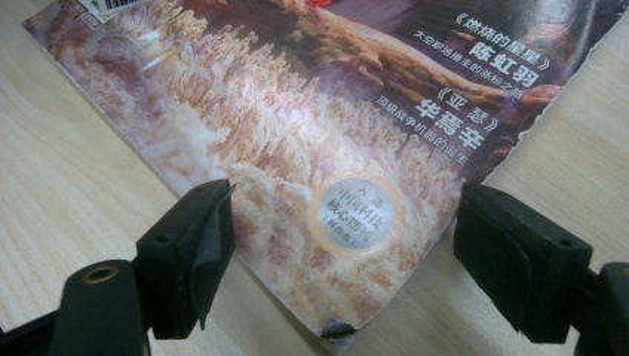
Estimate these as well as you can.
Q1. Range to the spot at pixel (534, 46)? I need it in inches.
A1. 4.3 inches

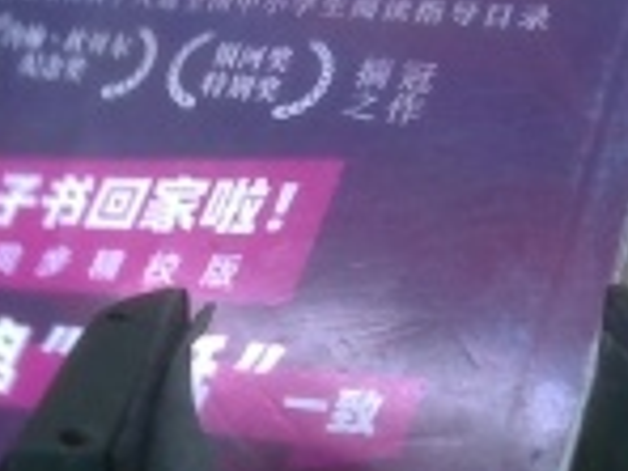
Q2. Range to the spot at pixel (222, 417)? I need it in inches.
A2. 4.3 inches

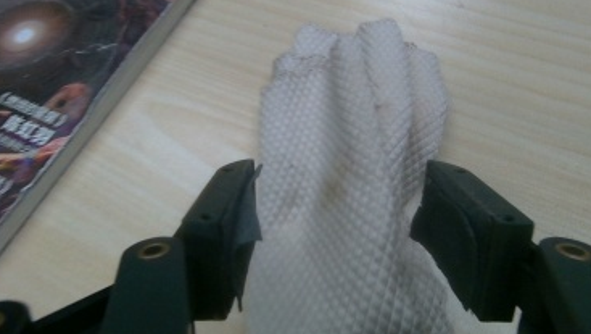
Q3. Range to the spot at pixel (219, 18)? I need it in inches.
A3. 7.4 inches

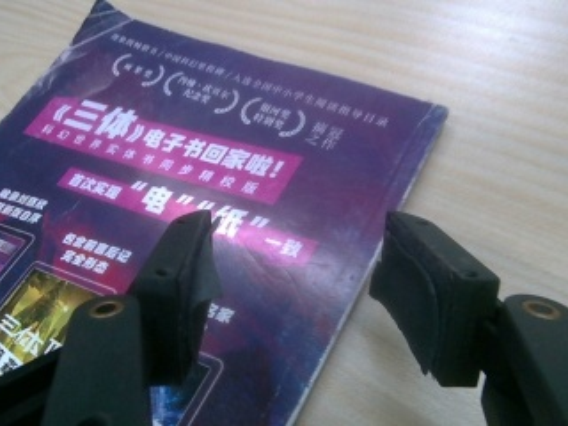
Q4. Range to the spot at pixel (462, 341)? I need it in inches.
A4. 2.9 inches

